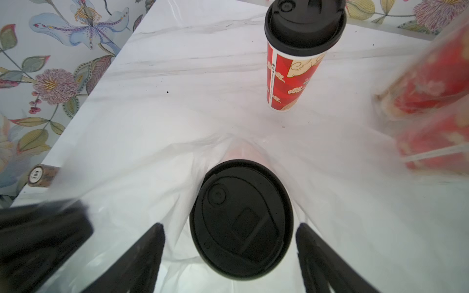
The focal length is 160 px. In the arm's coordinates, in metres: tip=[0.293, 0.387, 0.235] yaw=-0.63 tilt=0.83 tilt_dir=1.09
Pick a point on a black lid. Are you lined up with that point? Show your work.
Black lid: pixel (305, 25)
Spot straight below the gripper: (249, 215)
Offset right in the image ≈ 0.075 m
Offset up in the image ≈ 0.181 m
Image right, in the arm's axes = (cos(yaw), sin(yaw)) = (cos(-0.63), sin(-0.63)) = (0.808, -0.589)
Image up, in the arm's axes = (-sin(yaw), cos(yaw)) = (0.589, 0.808)
Move = offset right * image right + offset up * image up = 0.075 * (0.808, -0.589) + 0.181 * (0.589, 0.808) = (0.167, 0.102) m
Goal = tip + move = (0.293, 0.387) + (0.167, 0.102) = (0.460, 0.489) m
Length of the move = sqrt(0.167^2 + 0.102^2) = 0.196 m
Lined up (within 0.02 m)? 0.196 >= 0.02, so no
